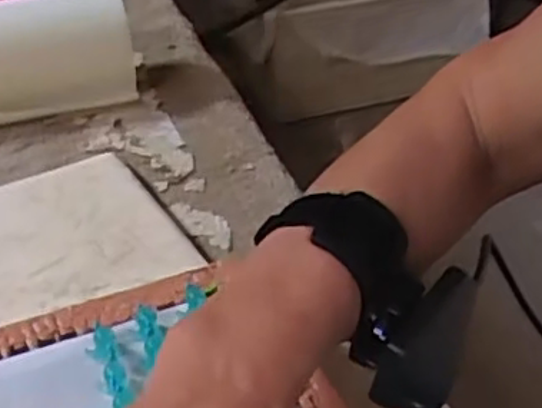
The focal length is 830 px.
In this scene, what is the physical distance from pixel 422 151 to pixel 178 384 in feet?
0.517

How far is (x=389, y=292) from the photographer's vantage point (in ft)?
1.128

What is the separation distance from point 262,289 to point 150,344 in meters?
0.102

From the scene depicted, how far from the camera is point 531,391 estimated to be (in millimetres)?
1350

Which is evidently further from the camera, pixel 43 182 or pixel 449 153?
pixel 43 182

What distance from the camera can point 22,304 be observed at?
1.673ft

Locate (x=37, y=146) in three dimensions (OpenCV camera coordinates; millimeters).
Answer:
(-182, -44, 661)

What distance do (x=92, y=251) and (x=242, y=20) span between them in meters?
1.360

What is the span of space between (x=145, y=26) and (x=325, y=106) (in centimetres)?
115.6

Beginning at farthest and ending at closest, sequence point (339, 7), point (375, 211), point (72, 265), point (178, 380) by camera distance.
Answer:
point (339, 7) > point (72, 265) > point (375, 211) > point (178, 380)

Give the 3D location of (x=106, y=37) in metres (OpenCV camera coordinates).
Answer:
(-0.135, -0.136, 0.697)

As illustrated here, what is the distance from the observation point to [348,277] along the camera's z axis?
328 millimetres

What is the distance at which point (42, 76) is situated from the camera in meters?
0.684

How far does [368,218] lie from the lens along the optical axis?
0.346 metres

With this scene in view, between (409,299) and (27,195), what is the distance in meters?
0.340

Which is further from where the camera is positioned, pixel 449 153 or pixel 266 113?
pixel 266 113

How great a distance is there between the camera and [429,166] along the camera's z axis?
36.8cm

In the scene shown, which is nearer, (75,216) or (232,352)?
(232,352)

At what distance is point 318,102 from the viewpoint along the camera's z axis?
192.8 centimetres

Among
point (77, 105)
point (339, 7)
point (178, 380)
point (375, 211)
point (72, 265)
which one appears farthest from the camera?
point (339, 7)

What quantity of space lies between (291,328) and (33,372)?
160mm

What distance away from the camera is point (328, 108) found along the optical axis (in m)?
1.958

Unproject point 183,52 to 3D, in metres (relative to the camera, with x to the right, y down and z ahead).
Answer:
(-0.080, -0.140, 0.782)
